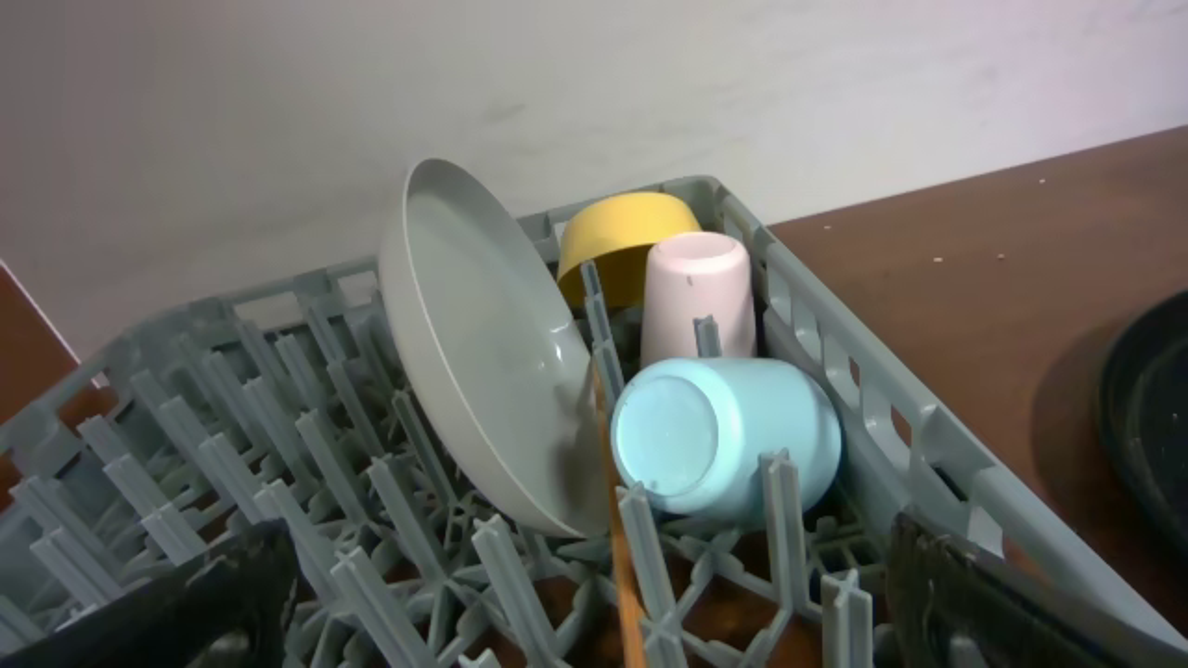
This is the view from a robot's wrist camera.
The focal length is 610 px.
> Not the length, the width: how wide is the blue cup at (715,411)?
About 2.3 inches, judging by the image.
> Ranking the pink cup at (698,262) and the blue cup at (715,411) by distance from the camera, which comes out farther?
The pink cup is farther.
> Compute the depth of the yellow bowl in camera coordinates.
It's 15.7 inches away.
